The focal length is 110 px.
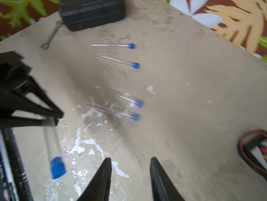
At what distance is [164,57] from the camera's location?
380 mm

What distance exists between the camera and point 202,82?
33.9cm

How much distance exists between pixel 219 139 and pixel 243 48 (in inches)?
12.64

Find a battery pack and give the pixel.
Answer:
[265,156]

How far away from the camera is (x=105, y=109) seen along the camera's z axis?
0.319m

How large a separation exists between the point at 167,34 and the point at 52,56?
43.1 centimetres

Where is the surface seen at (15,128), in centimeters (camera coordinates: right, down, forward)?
(-33.6, 7.5, 30.8)

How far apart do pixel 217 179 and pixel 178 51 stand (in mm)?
343

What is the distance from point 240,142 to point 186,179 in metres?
0.148

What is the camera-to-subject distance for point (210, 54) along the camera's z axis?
0.376m

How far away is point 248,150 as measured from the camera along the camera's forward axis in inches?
9.99

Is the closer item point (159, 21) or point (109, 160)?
point (109, 160)

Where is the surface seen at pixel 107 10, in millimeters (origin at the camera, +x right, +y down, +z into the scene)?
(-98, -307, 409)

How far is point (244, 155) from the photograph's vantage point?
252mm

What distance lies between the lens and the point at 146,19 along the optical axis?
0.456 m

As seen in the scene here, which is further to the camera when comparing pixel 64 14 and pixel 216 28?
pixel 216 28

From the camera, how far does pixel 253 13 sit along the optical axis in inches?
13.04

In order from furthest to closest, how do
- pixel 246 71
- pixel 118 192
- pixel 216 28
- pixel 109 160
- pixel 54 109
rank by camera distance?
pixel 216 28
pixel 246 71
pixel 118 192
pixel 54 109
pixel 109 160
